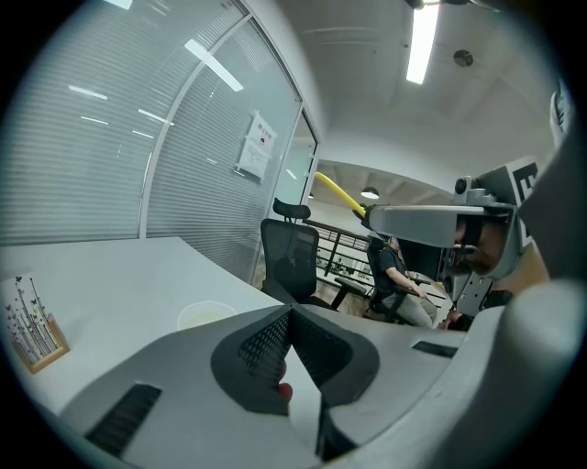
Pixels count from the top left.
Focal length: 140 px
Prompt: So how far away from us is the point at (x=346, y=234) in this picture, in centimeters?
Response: About 240.5 cm.

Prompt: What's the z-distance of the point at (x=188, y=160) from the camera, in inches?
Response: Approximately 23.6 in.

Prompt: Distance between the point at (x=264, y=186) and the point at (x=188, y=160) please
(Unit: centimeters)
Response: 75.4 cm

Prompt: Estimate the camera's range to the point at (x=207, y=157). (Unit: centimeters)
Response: Somewhere near 69.7 cm.

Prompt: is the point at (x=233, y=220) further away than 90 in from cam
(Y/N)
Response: N.

